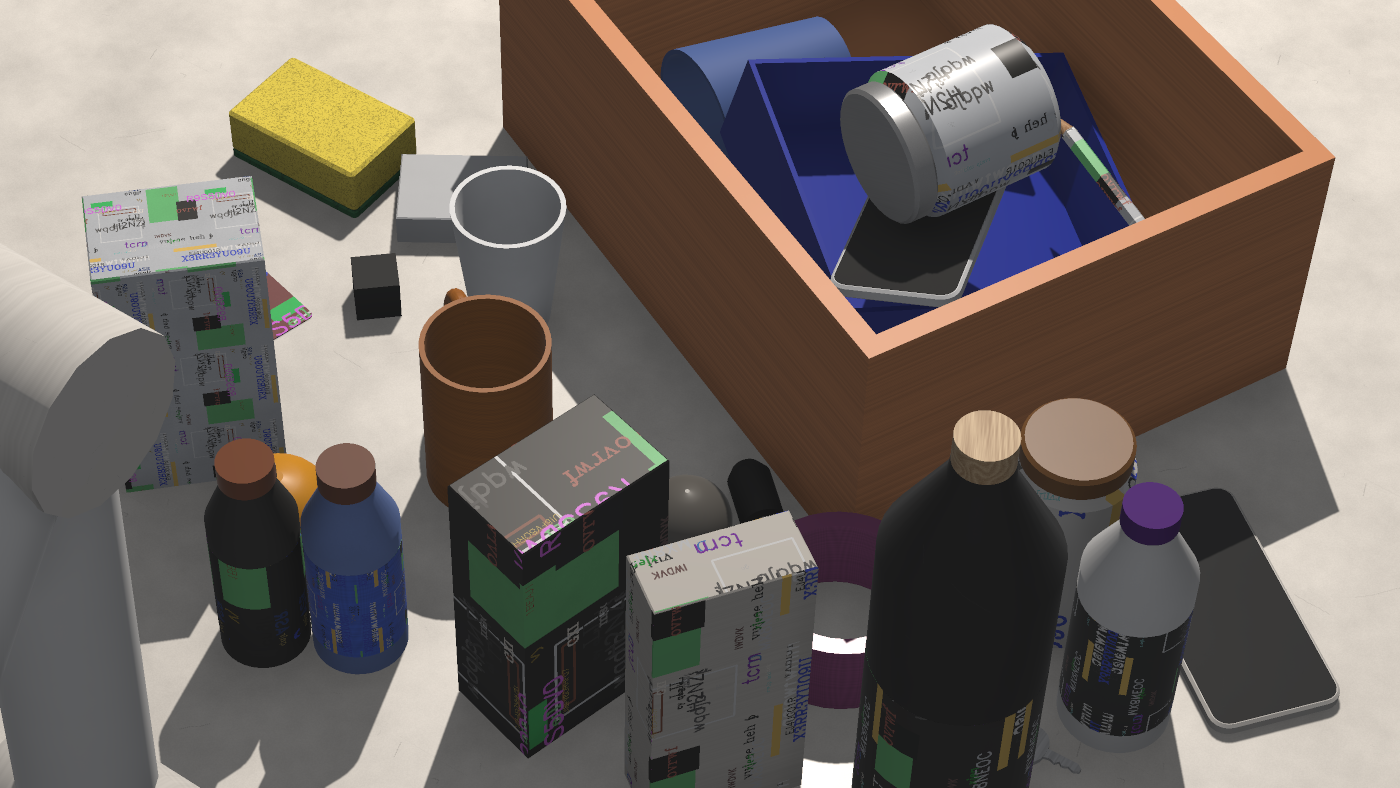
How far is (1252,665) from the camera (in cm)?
172.0

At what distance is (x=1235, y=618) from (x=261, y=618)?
1.707 ft

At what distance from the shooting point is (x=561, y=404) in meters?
1.843

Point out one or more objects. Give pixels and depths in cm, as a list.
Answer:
- pencil [1100,174]: 185.5 cm
- sponge [322,137]: 193.1 cm

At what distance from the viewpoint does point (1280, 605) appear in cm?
174.7

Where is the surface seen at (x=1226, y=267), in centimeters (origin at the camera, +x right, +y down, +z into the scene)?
(28.8, -6.9, 176.5)

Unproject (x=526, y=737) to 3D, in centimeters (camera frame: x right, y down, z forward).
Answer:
(-8.9, 17.7, 166.5)

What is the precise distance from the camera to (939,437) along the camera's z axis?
1727mm

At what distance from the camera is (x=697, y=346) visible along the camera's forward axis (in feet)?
6.053

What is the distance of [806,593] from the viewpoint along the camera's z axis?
1.549 metres

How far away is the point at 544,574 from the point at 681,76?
0.486 meters

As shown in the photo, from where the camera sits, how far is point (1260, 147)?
1.787m

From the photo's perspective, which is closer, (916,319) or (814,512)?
(916,319)

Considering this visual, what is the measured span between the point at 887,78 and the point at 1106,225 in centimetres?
20.7

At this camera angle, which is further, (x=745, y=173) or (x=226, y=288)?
(x=745, y=173)

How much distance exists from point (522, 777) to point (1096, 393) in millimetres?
385

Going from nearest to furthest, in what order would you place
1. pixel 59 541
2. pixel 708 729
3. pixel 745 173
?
1. pixel 59 541
2. pixel 708 729
3. pixel 745 173

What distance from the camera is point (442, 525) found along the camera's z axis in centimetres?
178.2
